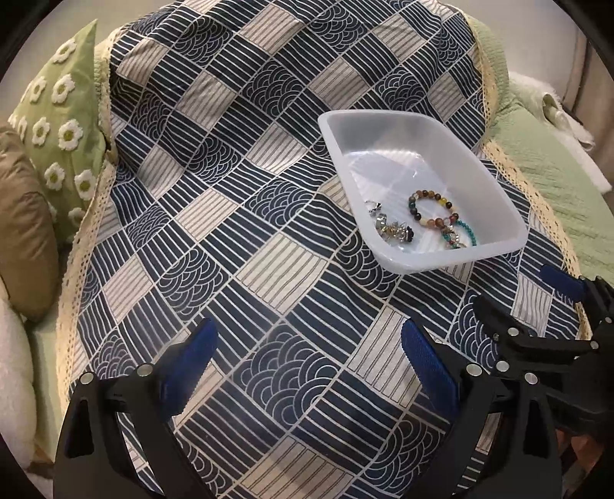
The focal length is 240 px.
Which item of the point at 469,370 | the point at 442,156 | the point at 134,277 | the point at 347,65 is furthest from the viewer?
the point at 442,156

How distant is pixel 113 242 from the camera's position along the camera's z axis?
0.903 feet

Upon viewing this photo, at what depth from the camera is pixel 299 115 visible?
0.317 metres

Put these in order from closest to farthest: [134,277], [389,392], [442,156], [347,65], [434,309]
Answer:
[389,392] < [434,309] < [134,277] < [347,65] < [442,156]

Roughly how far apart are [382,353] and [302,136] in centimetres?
32.3

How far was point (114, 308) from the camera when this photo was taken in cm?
21.8

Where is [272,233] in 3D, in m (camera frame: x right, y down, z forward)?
(-0.039, -0.025, 0.271)

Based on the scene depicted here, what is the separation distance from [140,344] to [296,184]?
283mm

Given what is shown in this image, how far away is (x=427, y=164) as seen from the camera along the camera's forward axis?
337mm

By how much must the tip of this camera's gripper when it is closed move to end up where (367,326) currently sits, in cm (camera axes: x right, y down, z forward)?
(5.6, 3.0, 7.5)

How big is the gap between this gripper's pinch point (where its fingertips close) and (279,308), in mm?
93

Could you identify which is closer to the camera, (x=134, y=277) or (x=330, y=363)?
(x=330, y=363)

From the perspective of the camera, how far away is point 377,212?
0.926ft

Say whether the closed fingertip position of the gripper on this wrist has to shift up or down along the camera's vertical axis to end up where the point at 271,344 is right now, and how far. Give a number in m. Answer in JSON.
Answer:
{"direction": "down", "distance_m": 0.046}

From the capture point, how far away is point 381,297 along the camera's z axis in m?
0.222

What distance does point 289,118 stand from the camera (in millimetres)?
317

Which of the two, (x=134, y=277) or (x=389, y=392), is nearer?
(x=389, y=392)

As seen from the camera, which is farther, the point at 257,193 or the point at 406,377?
the point at 257,193

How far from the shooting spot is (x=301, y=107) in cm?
30.9

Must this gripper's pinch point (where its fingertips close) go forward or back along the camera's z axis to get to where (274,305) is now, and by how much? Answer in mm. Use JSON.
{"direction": "forward", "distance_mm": 90}

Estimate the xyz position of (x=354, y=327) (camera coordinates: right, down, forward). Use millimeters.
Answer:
(44, 66, 205)

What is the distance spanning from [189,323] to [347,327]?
0.156 metres

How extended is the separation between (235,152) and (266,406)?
34.9cm

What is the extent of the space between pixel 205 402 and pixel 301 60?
1.424 ft

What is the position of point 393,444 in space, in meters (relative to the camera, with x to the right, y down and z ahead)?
(0.074, 0.161, 0.142)

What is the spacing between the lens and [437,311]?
0.207m

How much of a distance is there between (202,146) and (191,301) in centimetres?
24.4
